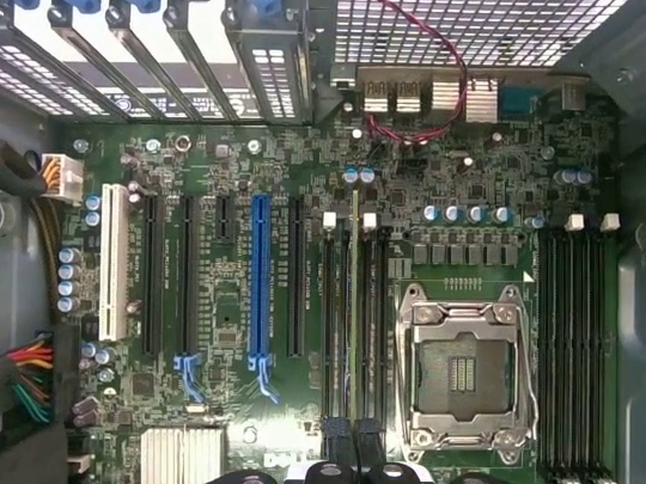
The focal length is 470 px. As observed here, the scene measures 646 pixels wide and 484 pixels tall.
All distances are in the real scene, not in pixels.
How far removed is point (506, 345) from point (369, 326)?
0.260ft

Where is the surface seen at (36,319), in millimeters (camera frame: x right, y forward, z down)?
(-157, 257, 43)

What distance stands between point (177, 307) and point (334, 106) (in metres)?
0.146

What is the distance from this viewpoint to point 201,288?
27.0 centimetres

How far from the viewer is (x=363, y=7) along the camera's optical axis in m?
0.187

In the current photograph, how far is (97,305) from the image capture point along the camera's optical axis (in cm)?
26.9

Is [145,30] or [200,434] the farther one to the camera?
[200,434]

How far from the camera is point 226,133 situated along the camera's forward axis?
0.275 m

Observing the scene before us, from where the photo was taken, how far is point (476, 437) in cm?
26.1

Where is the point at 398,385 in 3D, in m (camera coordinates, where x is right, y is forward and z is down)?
(0.043, 0.264, 0.082)

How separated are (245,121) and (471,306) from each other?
0.547 ft

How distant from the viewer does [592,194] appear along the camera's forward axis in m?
0.273

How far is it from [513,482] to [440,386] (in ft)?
0.232

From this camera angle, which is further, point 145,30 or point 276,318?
point 276,318

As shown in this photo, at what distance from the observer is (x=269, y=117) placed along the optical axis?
10.35 inches

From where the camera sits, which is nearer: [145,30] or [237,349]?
[145,30]

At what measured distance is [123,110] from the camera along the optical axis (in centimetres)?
25.7

